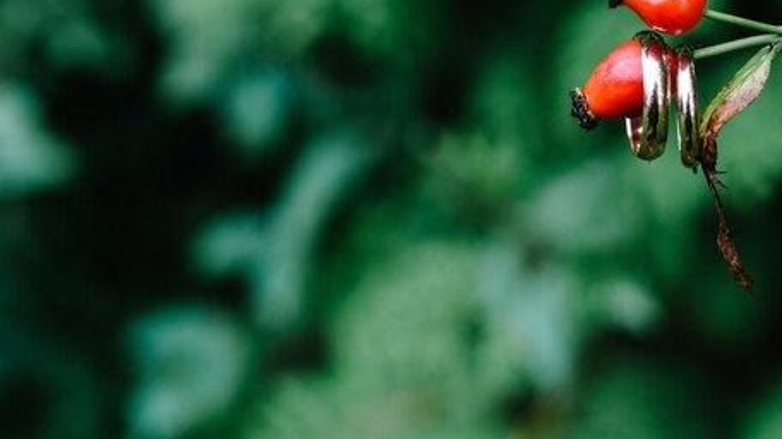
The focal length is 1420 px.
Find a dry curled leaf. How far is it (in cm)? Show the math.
Position in the image: (710, 131)
Opposite edges: (736, 282), (757, 52)
Apparent size = sqrt((757 - 736)^2 + (282 - 52)^2) = 231 px
Real size ≈ 3.9 cm
Distance = focal length * real size / apparent size = 1420 * 3.9 / 231 = 24.0 cm
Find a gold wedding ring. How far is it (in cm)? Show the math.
Position in the image: (652, 98)
Opposite edges: (647, 158), (655, 35)
Apparent size = sqrt((655 - 647)^2 + (158 - 35)^2) = 123 px
Real size ≈ 2.1 cm
Distance = focal length * real size / apparent size = 1420 * 2.1 / 123 = 24.2 cm
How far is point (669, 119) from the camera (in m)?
0.24
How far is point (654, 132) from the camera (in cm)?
23.9
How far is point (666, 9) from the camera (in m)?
0.25
